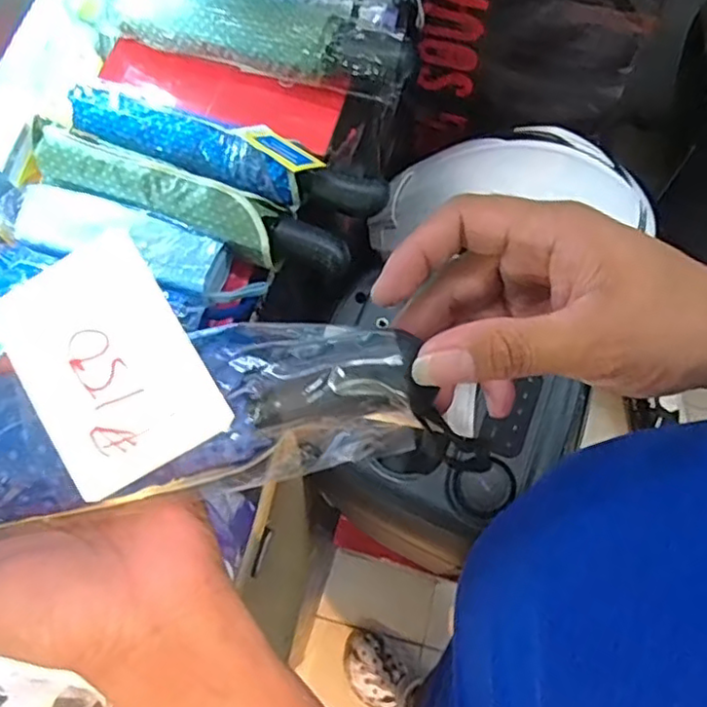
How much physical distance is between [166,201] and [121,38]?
0.672ft

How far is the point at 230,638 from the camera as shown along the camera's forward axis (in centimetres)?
25.2

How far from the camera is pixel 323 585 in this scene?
3.999 feet

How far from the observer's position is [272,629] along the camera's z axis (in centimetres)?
52.7

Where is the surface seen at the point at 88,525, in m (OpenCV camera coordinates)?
(-0.110, 0.071, 0.269)

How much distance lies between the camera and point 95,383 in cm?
24.5

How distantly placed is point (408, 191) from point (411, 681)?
90.5 centimetres

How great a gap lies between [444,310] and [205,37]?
1.396 ft

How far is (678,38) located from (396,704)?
52.90 inches

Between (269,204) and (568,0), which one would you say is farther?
(568,0)

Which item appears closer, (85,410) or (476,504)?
(85,410)

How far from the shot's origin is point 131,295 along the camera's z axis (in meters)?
0.242

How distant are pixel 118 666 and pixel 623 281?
0.233 meters

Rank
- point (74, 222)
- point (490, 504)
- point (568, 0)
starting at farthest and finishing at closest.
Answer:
point (568, 0), point (74, 222), point (490, 504)

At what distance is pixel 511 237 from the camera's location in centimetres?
25.5

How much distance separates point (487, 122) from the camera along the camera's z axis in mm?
824

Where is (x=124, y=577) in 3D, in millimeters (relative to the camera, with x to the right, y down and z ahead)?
(-86, 84, 242)

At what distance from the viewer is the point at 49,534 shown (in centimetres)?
26.6

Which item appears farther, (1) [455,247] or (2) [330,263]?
(2) [330,263]

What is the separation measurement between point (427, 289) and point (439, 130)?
0.645 meters

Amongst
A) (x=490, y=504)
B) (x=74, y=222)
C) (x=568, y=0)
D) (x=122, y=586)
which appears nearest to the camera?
(x=122, y=586)

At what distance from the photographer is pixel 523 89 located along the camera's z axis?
2.498 feet

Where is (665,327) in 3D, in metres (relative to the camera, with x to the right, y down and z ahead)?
(0.115, -0.009, 0.239)
